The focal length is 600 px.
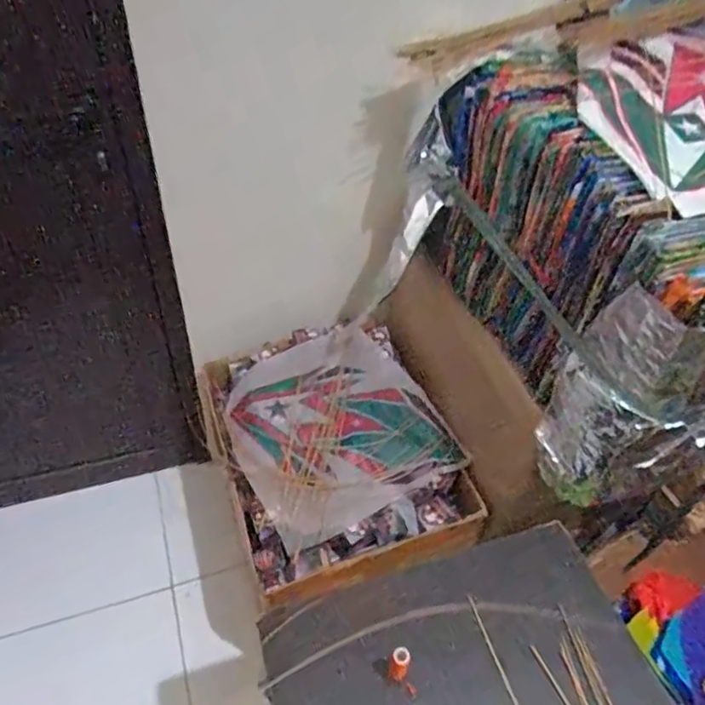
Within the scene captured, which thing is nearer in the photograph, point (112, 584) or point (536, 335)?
point (536, 335)

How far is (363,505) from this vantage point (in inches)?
43.00

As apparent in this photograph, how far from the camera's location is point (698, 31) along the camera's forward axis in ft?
2.878

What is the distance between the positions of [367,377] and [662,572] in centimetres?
76.1

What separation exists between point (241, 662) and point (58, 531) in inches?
23.89

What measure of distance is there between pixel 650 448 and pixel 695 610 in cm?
65.9

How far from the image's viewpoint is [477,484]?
3.809 ft

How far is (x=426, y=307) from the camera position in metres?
1.127

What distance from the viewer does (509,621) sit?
645 mm

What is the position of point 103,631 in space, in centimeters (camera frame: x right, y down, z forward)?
(-58.1, 65.0, 139.8)

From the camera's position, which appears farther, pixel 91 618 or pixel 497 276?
pixel 91 618

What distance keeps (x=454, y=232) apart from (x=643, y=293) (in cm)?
42.0

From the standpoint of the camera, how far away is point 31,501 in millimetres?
1616

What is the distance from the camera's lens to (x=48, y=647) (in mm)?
1372

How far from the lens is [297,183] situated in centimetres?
134.1

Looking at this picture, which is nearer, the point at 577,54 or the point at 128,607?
the point at 577,54

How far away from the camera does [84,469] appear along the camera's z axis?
1.597 m

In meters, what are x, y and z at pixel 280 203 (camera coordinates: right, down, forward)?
(-0.163, -0.338, 1.355)

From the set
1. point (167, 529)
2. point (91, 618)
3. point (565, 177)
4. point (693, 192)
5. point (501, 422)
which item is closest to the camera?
point (693, 192)

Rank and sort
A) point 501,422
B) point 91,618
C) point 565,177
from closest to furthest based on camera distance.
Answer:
point 565,177 < point 501,422 < point 91,618

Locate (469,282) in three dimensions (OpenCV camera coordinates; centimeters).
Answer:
(20.2, -12.1, 103.5)

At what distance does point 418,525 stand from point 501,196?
63.0 cm

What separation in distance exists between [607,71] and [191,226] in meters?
0.848
